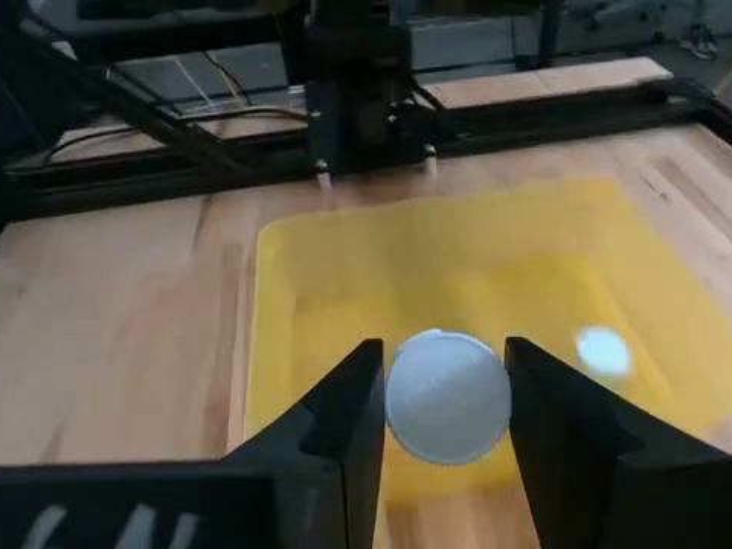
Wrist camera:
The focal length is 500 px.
1. Any idea how far the point at column 622, row 447 is from the point at column 343, row 327? Answer in millimetres.
309
2. Any idea how far the point at column 581, row 38 is from the point at column 314, row 252? Answer in millimetres.
3178
3. Any idea how far the point at column 122, row 272 is from the point at column 568, row 424? Answer in millimetres.
433
4. Relative to the point at column 622, row 447, how far back does the point at column 314, row 252 sit? Answer in millimetres.
308
5. From the camera, how far is the point at column 122, row 272? Answer in millimetres.
435
6. Give me the range from the camera to the point at column 638, row 374. Answer in millimetres.
308
7. Give the depth of the point at column 581, row 38 relative to the camera. Answer in millimetres.
2886
